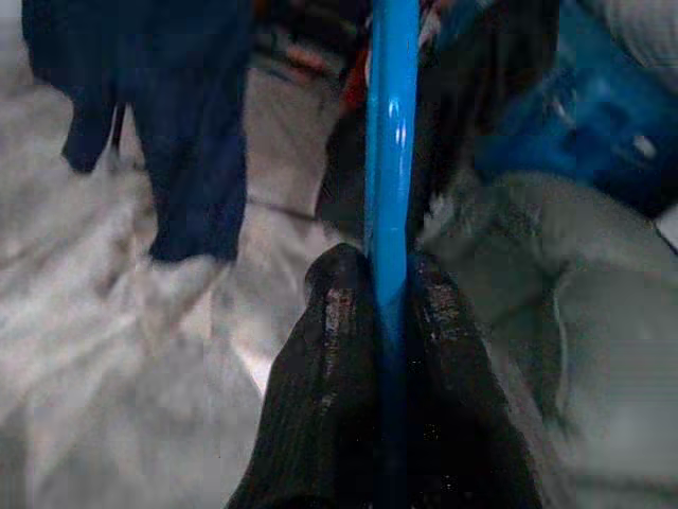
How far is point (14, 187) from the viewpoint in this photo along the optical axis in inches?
33.90

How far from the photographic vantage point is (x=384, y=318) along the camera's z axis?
76 mm

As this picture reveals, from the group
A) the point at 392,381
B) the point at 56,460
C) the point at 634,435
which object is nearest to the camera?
the point at 392,381

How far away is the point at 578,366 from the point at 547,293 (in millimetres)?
114

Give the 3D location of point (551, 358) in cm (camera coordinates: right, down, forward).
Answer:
(25.2, 12.9, 50.3)

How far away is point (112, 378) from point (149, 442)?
129 mm

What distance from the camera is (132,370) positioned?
750 millimetres

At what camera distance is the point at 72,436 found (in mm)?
663

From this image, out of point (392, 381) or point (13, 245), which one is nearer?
point (392, 381)

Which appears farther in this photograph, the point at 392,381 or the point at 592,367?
the point at 592,367

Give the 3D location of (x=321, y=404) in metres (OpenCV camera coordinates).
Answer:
(-0.002, 0.020, 0.055)

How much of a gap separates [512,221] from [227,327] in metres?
0.567

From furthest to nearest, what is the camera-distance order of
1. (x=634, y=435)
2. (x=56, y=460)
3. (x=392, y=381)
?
(x=56, y=460)
(x=634, y=435)
(x=392, y=381)

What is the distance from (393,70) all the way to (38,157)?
1.086 metres

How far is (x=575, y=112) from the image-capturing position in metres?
0.622

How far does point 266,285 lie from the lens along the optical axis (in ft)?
3.107

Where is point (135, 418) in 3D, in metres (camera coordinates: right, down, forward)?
(-0.338, 0.279, 0.707)

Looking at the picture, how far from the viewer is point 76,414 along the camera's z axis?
26.84 inches

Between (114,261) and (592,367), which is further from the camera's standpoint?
(114,261)

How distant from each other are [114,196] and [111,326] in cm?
31.0

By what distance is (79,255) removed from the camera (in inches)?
32.84

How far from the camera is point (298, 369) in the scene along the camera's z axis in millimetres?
60

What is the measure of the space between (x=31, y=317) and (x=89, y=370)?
0.142m
